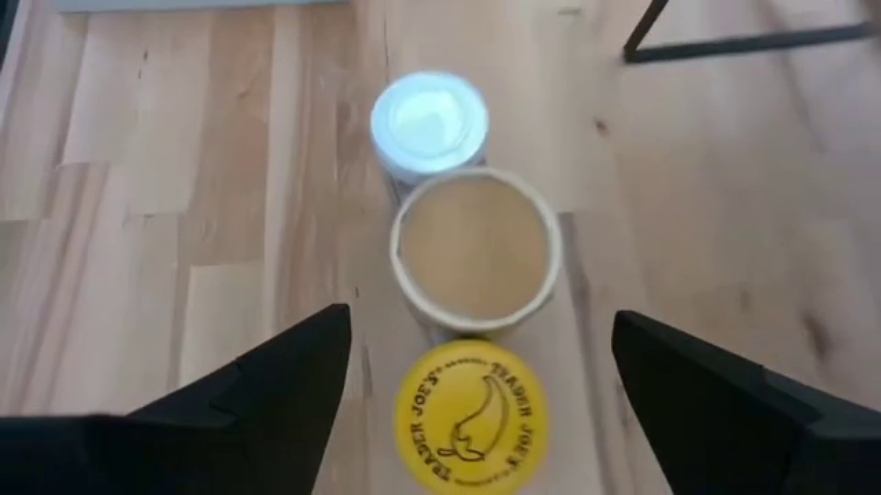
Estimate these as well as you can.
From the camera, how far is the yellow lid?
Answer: 13.6 cm
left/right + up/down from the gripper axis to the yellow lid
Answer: 0.2 cm to the left, 3.6 cm down
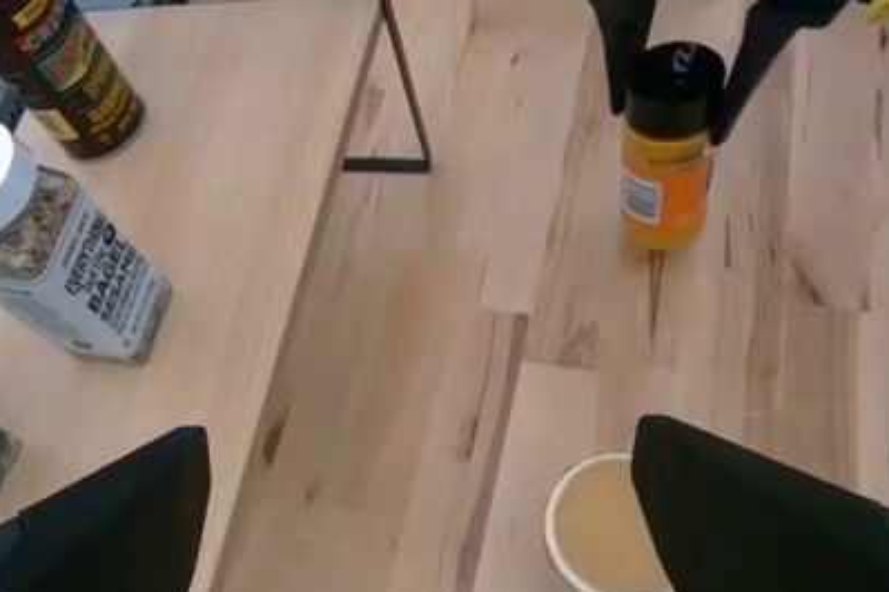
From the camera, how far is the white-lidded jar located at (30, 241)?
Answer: 24.3 cm
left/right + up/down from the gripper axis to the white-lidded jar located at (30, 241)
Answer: 12.1 cm to the left, 0.3 cm up
